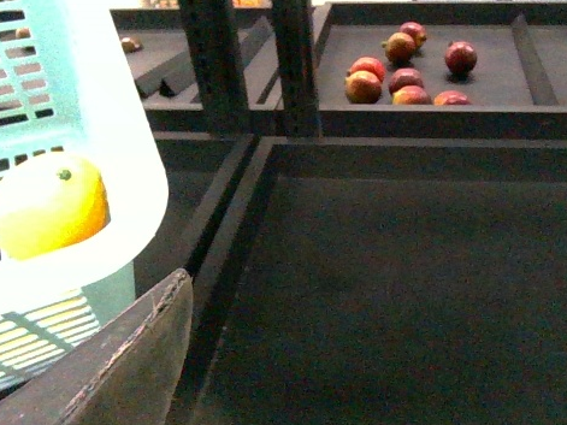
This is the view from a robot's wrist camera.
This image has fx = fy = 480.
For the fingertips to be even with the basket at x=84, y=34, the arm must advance 18.8 centimetres.
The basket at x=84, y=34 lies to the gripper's left.
